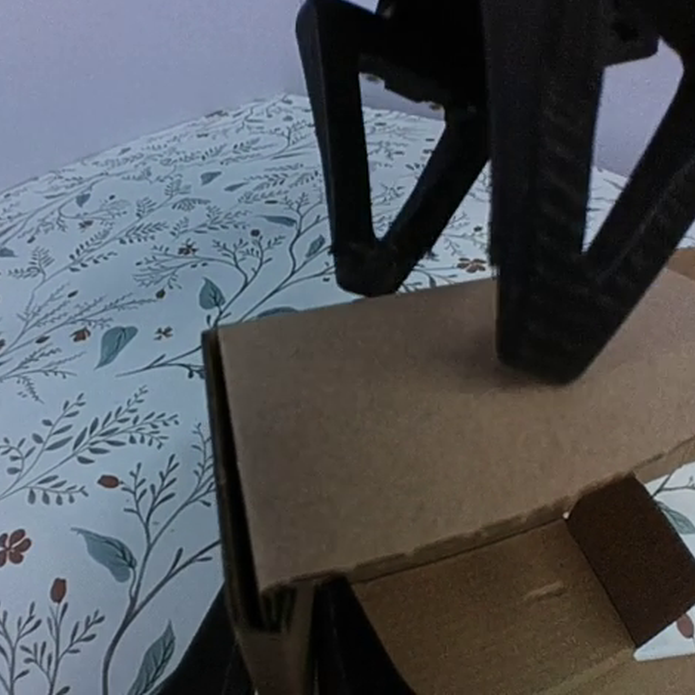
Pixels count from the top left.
(1) Give the end-effector-frame move to the box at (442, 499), all three parts.
Solution: 1.8 cm to the right; 4.7 cm up; 2.1 cm back
